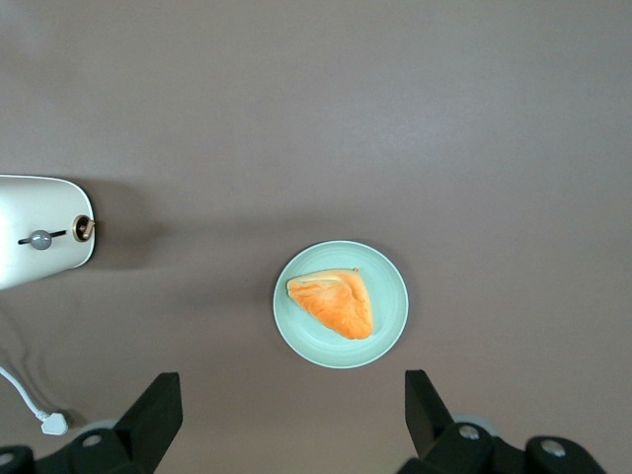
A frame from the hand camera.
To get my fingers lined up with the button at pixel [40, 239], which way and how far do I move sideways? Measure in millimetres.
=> left by 325 mm
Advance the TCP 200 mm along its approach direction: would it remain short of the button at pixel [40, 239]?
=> yes
